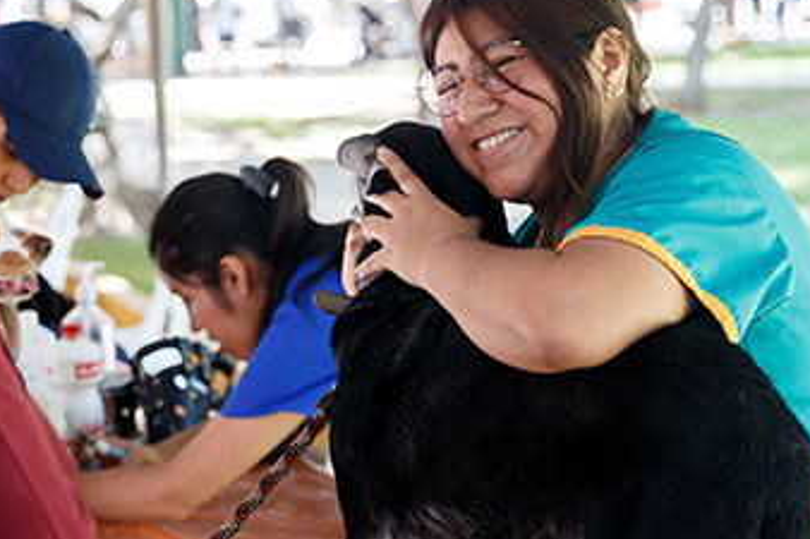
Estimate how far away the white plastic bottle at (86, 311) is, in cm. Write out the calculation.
Edges: (96, 262), (100, 376)
Real span ~ 38.2 cm
Span in pixels = sqrt((100 - 96)**2 + (376 - 262)**2) = 114 px
Focal length ~ 1360 px
Distance = focal length * real span / span in pixels = 1360 * 38.2 / 114 = 455.7 cm
